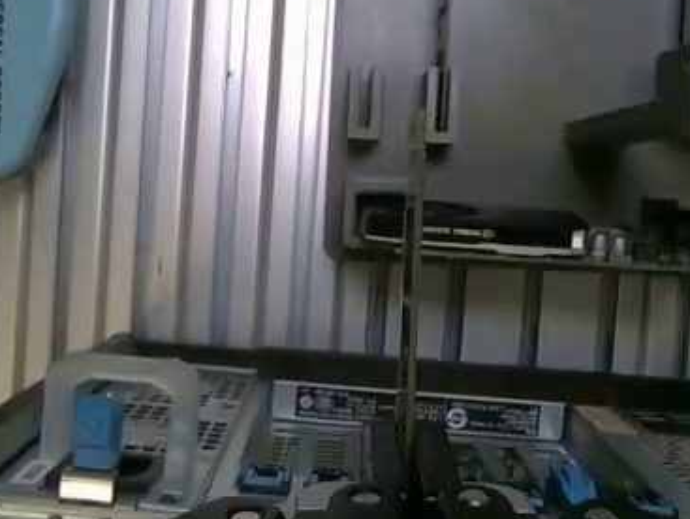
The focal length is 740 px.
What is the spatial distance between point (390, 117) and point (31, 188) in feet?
0.604

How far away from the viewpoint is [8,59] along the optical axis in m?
0.327

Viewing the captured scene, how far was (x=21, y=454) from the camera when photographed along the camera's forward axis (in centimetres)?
24.1

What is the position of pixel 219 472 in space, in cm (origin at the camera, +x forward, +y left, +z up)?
(24.6, 4.1, -7.0)

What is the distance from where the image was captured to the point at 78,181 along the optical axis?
1.217 feet

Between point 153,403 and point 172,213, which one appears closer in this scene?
point 153,403

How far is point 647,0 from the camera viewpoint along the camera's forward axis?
35.8 centimetres

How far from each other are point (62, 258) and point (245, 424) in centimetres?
14.4

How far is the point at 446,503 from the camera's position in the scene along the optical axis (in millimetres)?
111

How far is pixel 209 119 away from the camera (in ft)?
1.215

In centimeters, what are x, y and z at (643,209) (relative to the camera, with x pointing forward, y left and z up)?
(36.4, -14.8, 2.5)

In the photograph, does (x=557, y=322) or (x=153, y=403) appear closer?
(x=153, y=403)

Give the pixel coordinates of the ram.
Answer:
[408,305]

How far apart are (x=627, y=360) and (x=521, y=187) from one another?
0.107 m

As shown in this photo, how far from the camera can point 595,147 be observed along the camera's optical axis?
1.143 feet

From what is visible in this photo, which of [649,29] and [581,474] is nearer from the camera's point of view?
[581,474]

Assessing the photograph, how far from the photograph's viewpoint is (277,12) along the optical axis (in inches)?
14.44

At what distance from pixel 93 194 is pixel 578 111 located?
0.807 feet
